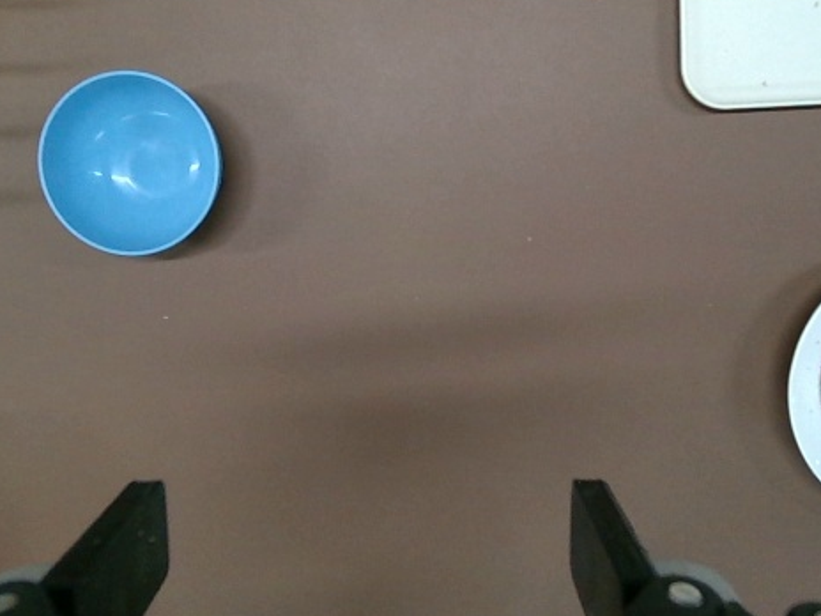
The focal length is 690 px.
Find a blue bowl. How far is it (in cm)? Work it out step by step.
Pixel: (131, 165)
Edges: (63, 97), (194, 229)
Apparent size = sqrt((194 - 63)^2 + (229 - 97)^2) = 186 px
Real size ≈ 13.2 cm
Distance = focal length * real size / apparent size = 690 * 13.2 / 186 = 49.0 cm
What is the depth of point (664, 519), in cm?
56.4
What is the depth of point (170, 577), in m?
0.582
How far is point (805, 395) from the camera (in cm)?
52.8
